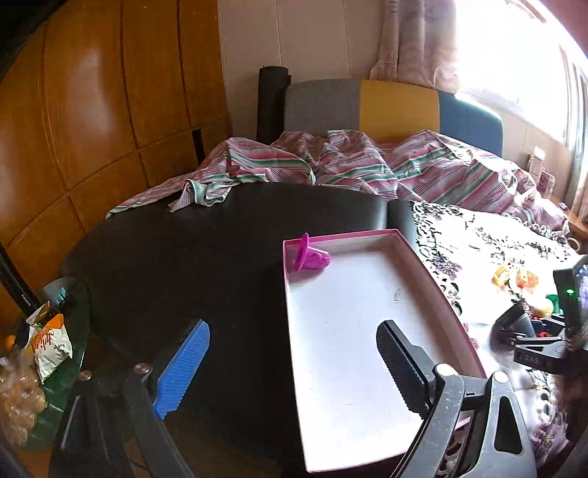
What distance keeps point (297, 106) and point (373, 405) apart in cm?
115.7

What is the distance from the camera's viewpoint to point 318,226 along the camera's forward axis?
1.395 ft

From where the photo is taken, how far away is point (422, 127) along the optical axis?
748 mm

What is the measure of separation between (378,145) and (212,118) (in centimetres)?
98.2

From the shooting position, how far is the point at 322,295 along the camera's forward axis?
28.7 centimetres

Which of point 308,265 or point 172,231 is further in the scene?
point 172,231

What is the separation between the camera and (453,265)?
30.8 centimetres

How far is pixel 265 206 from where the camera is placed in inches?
19.82

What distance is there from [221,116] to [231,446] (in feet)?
5.13

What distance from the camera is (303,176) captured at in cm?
62.5

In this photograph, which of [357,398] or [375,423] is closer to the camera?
[375,423]

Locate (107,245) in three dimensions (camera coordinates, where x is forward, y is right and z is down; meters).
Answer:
(0.450, -0.488, -0.031)

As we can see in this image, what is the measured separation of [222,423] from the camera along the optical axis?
6.68 inches

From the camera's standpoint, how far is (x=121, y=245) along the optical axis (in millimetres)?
442

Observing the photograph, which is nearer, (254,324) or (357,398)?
(357,398)

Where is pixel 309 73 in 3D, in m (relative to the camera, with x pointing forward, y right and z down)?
(0.964, 0.102, -1.039)

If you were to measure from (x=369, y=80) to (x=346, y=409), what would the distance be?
1.17 meters
